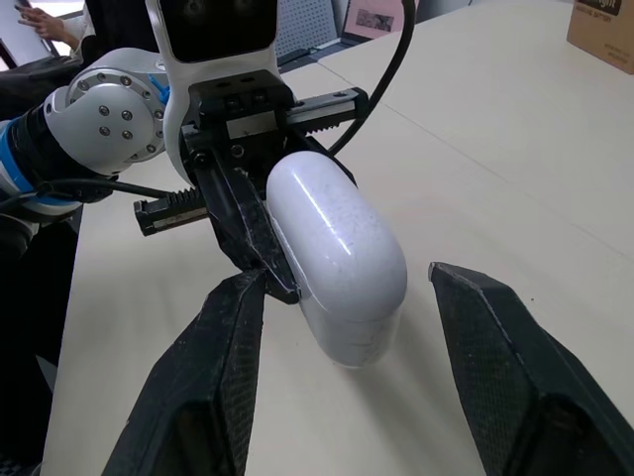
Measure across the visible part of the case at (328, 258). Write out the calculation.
True span ≈ 2.5 cm
Edges: (292, 272), (393, 236)
Span in pixels = √((393 - 292)² + (272 - 236)²) = 107 px
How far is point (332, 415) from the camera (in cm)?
22.7
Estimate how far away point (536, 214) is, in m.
0.313
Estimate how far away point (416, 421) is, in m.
0.215
